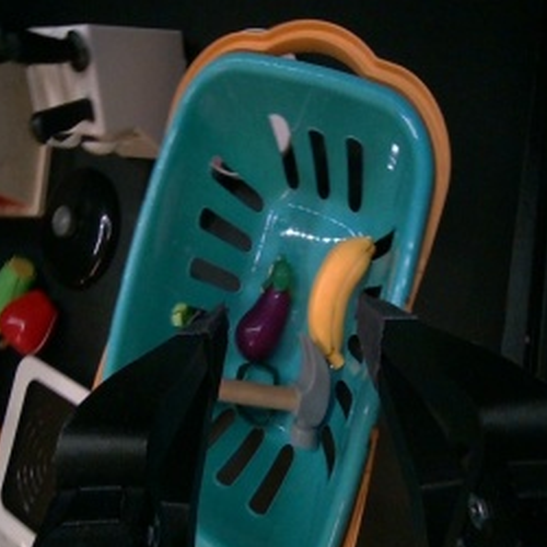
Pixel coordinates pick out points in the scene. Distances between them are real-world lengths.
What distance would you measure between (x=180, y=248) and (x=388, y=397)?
0.705ft

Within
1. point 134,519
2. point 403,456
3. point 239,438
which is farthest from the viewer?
point 239,438

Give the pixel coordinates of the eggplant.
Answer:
(263,327)

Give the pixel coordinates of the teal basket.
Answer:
[215,152]

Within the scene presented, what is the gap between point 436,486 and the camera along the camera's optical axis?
0.101 meters

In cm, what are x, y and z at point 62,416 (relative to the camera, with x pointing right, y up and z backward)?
(-25.1, -12.8, -40.6)

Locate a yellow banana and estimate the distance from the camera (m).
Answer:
(338, 292), 0.294 m

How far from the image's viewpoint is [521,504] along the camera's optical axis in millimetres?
66

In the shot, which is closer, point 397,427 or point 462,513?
point 462,513

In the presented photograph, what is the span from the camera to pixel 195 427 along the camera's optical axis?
113mm

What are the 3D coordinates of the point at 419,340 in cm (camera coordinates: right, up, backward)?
(4.3, -1.5, -10.0)

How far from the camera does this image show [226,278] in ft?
1.129

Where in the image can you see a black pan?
(86,226)

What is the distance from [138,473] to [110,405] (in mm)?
15

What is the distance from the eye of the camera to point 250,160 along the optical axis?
1.055ft

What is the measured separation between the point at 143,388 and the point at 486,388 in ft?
0.265

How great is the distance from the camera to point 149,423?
0.073 m

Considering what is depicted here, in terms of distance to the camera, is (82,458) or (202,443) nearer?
(82,458)

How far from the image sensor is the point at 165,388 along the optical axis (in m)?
0.085

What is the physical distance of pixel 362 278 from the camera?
30.3cm

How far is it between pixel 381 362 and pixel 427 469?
3.0 cm
